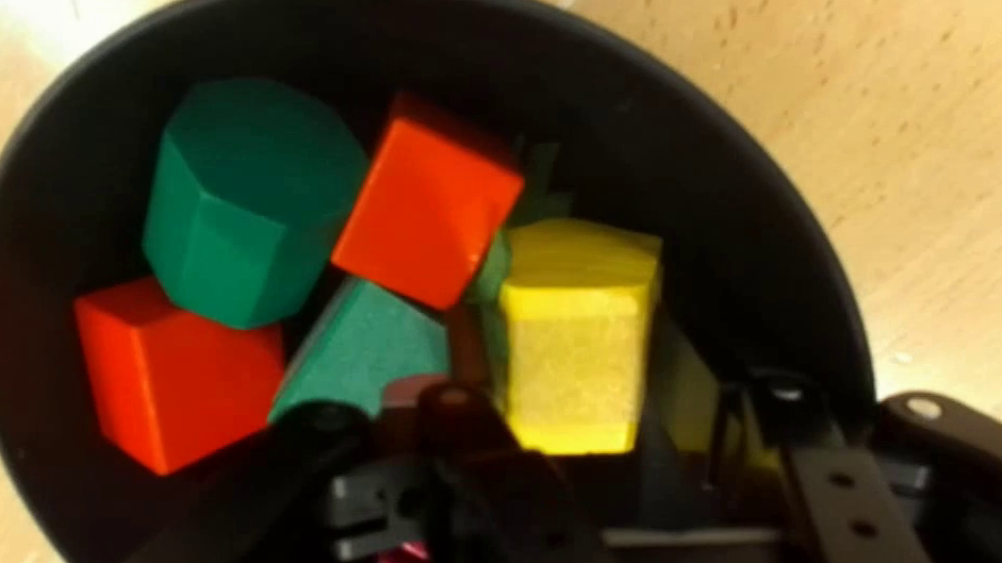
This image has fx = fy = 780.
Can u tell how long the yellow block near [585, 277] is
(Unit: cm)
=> roughly 5.0 cm
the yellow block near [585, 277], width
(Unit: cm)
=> roughly 2.8 cm
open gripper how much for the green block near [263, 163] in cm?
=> roughly 3.5 cm
